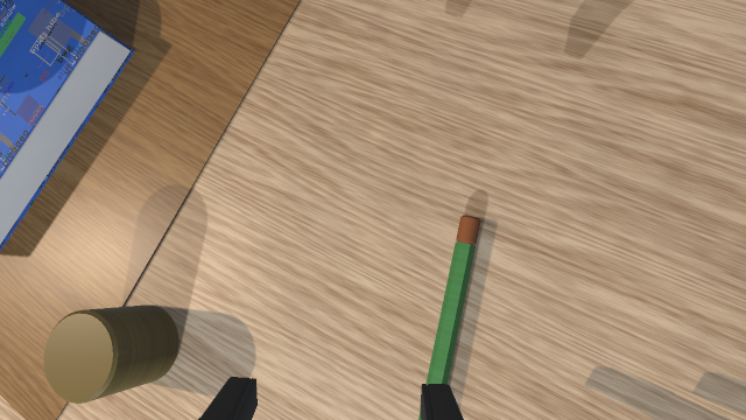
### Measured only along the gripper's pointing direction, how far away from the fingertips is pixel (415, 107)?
13 cm

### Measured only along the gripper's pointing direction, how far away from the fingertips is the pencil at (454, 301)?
8 cm

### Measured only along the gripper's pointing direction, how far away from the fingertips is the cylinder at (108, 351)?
7 cm

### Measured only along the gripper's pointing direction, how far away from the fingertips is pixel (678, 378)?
6 cm

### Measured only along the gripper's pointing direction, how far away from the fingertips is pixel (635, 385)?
6 cm

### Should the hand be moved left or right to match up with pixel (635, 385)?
Right

